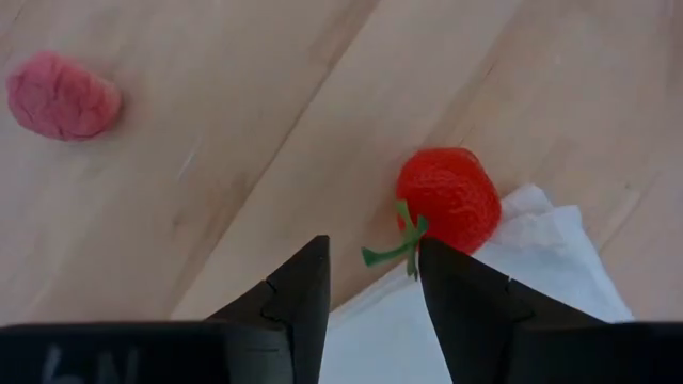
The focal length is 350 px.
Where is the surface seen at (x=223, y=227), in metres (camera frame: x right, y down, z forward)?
(-0.050, 0.013, 0.143)

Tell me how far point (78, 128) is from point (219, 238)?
6.3 centimetres

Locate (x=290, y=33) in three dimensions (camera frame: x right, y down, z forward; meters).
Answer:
(-0.021, -0.063, 0.133)

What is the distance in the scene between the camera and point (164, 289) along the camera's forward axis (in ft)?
0.474

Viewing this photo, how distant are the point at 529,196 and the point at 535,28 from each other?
2.73 inches

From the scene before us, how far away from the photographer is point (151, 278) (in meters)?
0.143

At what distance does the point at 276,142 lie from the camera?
13.9 cm

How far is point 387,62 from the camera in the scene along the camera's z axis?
0.453 feet

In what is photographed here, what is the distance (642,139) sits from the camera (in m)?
0.151

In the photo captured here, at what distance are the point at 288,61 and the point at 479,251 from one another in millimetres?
106

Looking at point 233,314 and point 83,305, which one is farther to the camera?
point 83,305

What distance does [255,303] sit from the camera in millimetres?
65

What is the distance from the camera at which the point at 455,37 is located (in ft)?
0.455

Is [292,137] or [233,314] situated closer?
[233,314]

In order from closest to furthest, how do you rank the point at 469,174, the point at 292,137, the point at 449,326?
the point at 449,326 → the point at 469,174 → the point at 292,137

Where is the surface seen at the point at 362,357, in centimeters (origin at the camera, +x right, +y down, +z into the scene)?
(0.8, 6.9, 14.6)

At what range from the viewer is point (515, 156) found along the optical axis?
5.82 inches

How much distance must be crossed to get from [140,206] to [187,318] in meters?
0.051

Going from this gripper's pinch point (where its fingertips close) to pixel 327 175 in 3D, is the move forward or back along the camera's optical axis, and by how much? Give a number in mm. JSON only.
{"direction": "forward", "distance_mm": 33}

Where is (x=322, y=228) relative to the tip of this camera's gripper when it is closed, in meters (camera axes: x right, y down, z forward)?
(-0.019, -0.005, 0.036)

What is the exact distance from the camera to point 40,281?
14.0 centimetres

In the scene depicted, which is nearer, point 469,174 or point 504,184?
point 469,174

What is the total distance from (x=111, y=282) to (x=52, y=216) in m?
0.035

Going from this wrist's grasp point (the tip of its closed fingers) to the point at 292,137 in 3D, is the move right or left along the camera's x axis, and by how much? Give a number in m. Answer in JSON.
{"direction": "left", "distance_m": 0.031}

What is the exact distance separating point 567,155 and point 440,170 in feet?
0.235

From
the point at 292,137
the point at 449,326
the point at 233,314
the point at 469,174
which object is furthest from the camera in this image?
the point at 292,137

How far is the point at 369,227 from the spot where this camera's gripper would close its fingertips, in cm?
3.8
